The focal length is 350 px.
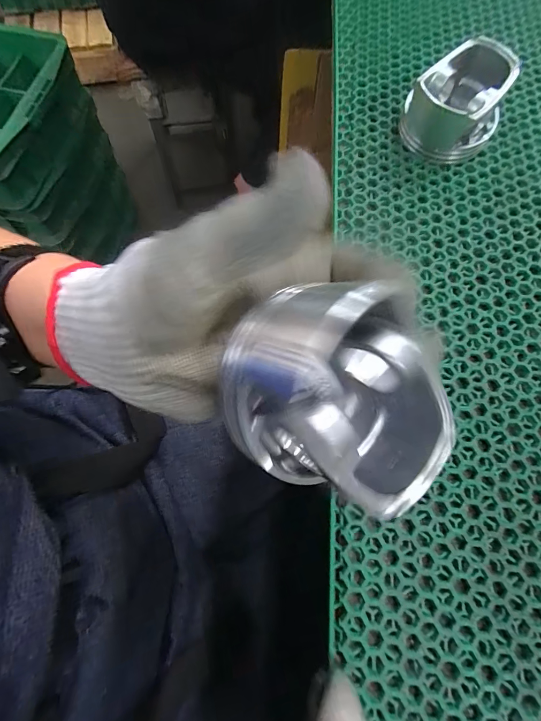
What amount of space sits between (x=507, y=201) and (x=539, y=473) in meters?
0.215

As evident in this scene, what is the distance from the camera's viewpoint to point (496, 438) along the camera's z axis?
0.233 meters

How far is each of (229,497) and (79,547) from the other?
16.2cm

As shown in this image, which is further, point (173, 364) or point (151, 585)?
point (151, 585)

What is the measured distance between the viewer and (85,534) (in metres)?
0.257

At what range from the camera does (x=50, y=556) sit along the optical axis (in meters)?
0.213

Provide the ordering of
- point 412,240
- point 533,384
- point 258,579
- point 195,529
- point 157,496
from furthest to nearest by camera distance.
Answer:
1. point 258,579
2. point 195,529
3. point 157,496
4. point 412,240
5. point 533,384

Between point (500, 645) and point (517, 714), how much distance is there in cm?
3.1

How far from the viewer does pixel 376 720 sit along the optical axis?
18.6 cm

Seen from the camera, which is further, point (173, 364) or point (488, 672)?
point (488, 672)

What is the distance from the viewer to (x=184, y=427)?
0.382 metres

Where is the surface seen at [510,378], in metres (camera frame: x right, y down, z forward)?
(0.167, 0.013, 0.245)

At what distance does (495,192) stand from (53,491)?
16.47 inches

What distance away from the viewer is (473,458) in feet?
0.748

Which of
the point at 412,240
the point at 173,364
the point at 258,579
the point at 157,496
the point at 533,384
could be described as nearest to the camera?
the point at 173,364

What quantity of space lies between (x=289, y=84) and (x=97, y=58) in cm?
89.7

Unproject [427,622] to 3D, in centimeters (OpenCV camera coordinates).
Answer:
(9.0, 15.0, 20.0)

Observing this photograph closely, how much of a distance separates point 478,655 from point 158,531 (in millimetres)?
249

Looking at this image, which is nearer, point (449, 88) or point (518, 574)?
point (518, 574)

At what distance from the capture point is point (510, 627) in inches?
7.87

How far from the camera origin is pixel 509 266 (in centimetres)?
27.1

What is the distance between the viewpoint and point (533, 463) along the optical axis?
22.8 cm

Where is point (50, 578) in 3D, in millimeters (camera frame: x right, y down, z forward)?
(-132, 131, 208)
